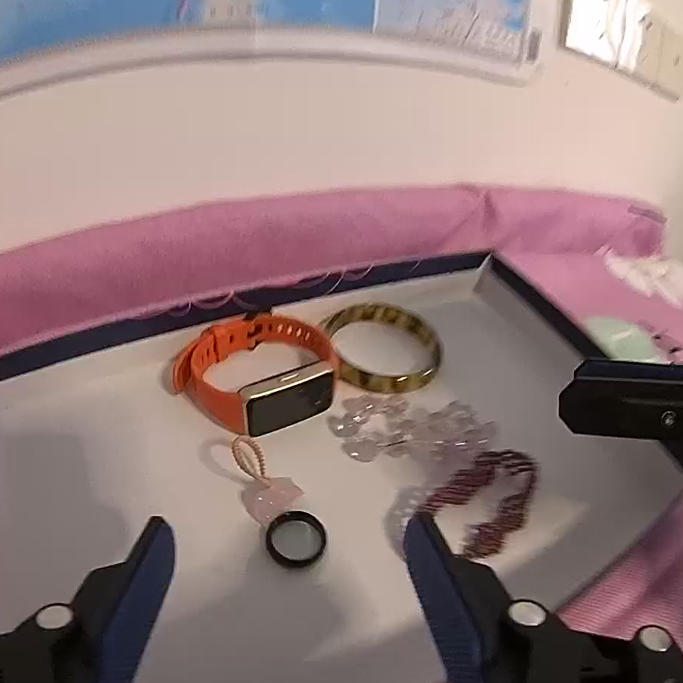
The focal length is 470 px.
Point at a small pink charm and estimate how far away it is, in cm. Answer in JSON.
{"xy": [274, 495], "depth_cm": 17.4}
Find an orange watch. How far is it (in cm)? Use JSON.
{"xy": [294, 396], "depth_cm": 19.1}
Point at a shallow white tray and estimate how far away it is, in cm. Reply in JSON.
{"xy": [261, 664], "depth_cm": 13.4}
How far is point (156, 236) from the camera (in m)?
0.25
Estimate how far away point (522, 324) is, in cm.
25.5
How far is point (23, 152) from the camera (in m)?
0.20
